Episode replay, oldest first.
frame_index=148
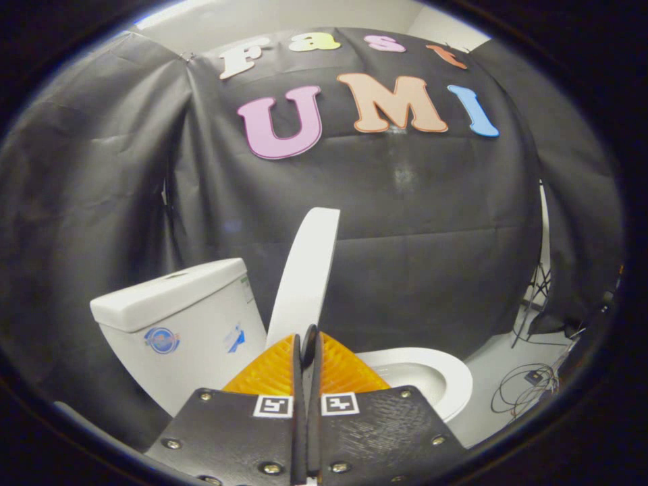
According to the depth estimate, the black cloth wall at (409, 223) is 0.660 metres from the camera.
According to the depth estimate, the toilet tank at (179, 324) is 0.226 metres from the camera.
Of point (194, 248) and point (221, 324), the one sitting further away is point (194, 248).
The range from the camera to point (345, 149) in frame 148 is 0.659 metres.
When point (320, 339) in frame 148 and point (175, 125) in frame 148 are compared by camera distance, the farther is point (175, 125) in frame 148.
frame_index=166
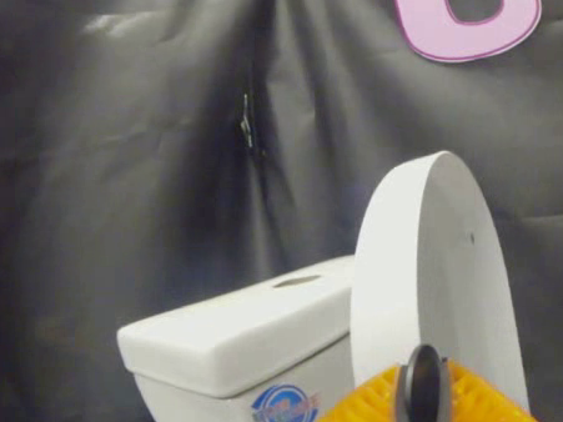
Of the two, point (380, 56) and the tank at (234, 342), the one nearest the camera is the tank at (234, 342).
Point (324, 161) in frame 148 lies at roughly 0.673 metres from the camera.
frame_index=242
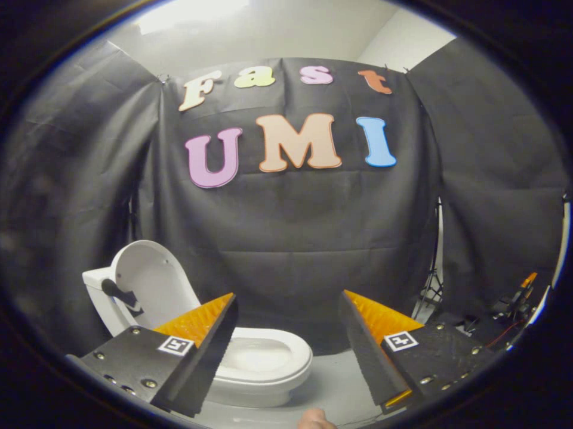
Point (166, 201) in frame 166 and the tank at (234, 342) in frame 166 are 0.432 metres apart.
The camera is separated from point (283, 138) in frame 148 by 0.681 metres.
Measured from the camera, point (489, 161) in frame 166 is 0.617 metres away.
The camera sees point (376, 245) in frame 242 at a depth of 0.761 metres.
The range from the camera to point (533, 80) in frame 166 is 0.555 metres.
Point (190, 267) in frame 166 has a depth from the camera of 0.624 metres.
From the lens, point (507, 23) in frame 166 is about 0.570 metres away.
